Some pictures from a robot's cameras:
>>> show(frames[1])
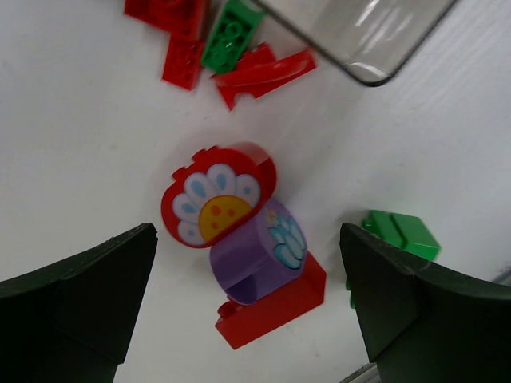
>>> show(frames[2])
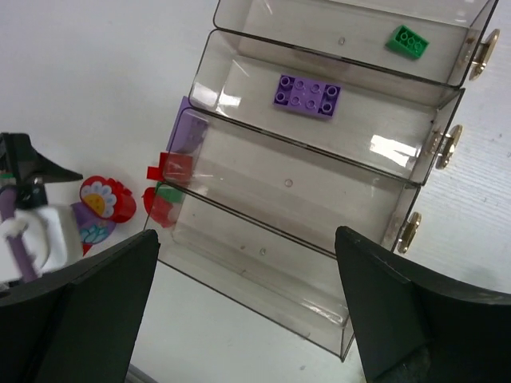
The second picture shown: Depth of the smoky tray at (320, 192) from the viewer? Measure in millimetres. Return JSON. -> {"answer_mm": 333}
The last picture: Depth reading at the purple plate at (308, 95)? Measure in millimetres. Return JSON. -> {"answer_mm": 315}
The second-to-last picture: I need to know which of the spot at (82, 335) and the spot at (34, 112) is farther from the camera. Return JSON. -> {"answer": "spot at (34, 112)"}
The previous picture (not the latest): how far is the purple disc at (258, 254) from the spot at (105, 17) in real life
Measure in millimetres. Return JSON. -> {"answer_mm": 140}
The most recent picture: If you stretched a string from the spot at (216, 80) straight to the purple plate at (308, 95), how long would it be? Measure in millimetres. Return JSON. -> {"answer_mm": 104}
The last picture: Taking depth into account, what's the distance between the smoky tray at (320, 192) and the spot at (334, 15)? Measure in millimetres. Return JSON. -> {"answer_mm": 186}
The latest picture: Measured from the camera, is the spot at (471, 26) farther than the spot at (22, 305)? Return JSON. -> {"answer": true}
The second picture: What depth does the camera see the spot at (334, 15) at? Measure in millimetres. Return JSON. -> {"answer_mm": 327}
